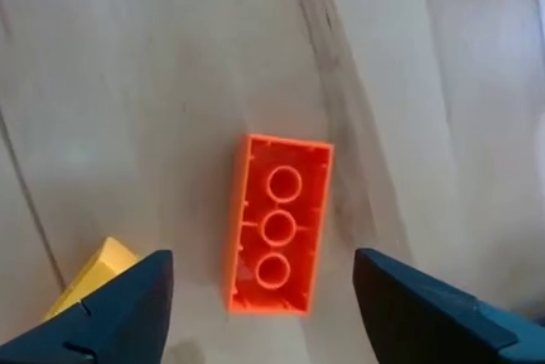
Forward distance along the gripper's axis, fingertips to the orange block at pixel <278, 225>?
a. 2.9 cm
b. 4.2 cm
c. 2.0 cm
b
